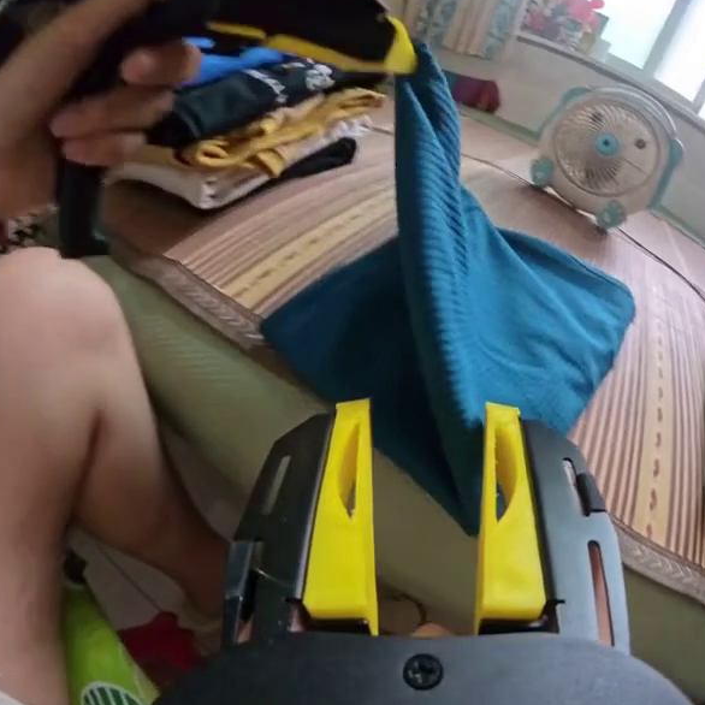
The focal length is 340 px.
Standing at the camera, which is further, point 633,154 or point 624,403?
point 633,154

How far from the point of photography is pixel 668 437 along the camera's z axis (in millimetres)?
238

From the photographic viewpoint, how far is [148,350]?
0.315m

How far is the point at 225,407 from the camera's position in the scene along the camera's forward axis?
27.4 centimetres

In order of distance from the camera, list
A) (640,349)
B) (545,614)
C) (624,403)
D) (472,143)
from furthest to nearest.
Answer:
1. (472,143)
2. (640,349)
3. (624,403)
4. (545,614)

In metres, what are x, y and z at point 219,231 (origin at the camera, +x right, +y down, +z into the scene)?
(-0.169, -0.152, 0.407)

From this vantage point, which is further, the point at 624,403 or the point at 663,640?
the point at 624,403

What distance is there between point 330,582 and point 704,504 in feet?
1.234

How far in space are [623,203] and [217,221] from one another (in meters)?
0.740

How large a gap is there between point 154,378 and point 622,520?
43.9 centimetres

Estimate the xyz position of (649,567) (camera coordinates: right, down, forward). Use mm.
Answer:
(230, 166, 156)

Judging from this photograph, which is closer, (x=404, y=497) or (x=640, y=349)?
(x=404, y=497)

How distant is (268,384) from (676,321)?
0.601m

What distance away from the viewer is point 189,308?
32.8 centimetres

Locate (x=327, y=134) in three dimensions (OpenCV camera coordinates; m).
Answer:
(-0.053, -0.330, 0.470)

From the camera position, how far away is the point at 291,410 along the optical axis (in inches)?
10.26

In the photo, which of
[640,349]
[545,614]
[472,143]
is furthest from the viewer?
[472,143]

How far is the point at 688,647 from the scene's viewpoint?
112 millimetres

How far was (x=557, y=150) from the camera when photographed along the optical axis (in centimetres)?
58.5

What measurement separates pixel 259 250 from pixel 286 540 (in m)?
0.363

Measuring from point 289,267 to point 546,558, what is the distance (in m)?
0.358

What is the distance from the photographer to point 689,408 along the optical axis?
0.859 feet

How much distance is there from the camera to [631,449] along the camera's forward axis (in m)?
0.231
